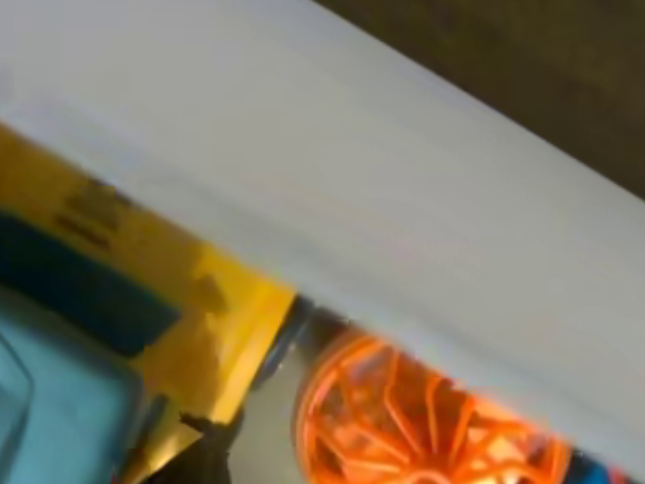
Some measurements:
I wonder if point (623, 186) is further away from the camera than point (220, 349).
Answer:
yes
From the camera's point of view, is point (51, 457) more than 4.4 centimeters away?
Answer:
yes
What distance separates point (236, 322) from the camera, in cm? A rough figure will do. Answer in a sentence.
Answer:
It's roughly 10 centimeters from the lens.
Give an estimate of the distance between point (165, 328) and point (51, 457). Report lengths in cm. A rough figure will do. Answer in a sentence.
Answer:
It's about 2 centimeters.
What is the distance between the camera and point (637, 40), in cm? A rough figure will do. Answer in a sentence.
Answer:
It's roughly 12 centimeters from the lens.
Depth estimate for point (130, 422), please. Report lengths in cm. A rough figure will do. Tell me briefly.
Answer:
Estimated at 8 centimeters.
